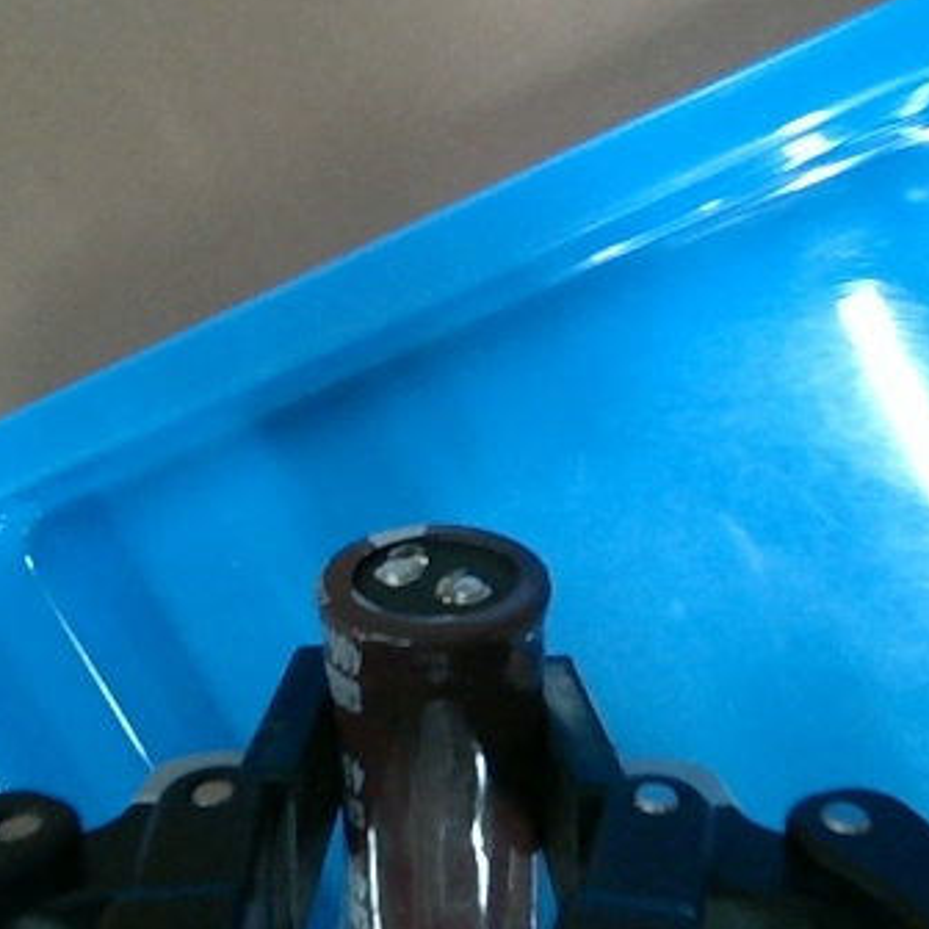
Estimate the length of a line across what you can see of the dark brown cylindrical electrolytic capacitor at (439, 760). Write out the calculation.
Actual size: about 2.5 cm
Edges: (344, 760), (540, 760)
Size in pixels = 540 - 344 = 196 px
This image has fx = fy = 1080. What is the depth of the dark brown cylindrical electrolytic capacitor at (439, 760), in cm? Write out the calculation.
Distance = focal length * actual size / size in pixels = 1080 * 2.5 / 196 = 13.8 cm
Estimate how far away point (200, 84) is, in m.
0.21
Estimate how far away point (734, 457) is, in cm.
21.3
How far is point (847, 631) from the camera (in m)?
0.22
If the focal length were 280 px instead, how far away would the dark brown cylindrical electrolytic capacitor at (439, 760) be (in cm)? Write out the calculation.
Distance = focal length * actual size / size in pixels = 280 * 2.5 / 196 = 3.6 cm
